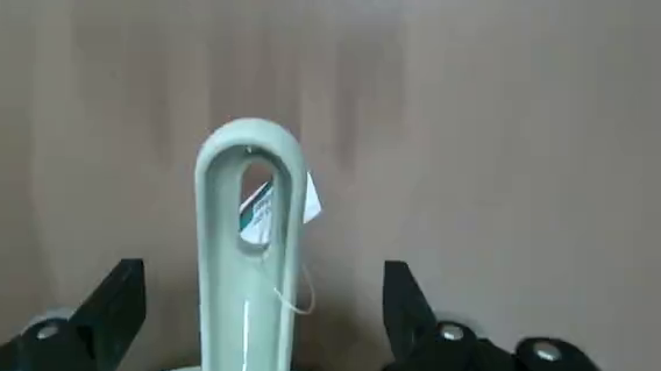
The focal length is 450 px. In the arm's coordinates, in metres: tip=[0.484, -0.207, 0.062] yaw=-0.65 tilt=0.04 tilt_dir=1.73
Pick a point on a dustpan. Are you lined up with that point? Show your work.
Dustpan: at (246, 283)
Going straight down, the gripper lands at: (266, 271)
Error right in the picture ≈ -0.008 m
Error up in the picture ≈ -0.003 m
Picture right, in the arm's axes = (cos(yaw), sin(yaw)) = (cos(-0.65), sin(-0.65)) = (0.796, -0.605)
Picture up, in the arm's axes = (-sin(yaw), cos(yaw)) = (0.605, 0.796)
Move = error right × picture right + error up × picture up = -0.008 × (0.796, -0.605) + (-0.003) × (0.605, 0.796) = (-0.008, 0.002) m
Goal = tip + move = (0.484, -0.207) + (-0.008, 0.002) = (0.476, -0.205) m
Length of the move = √((-0.008)² + 0.002²) = 0.008 m
Lined up (within 0.02 m)? 0.008 < 0.02, so yes
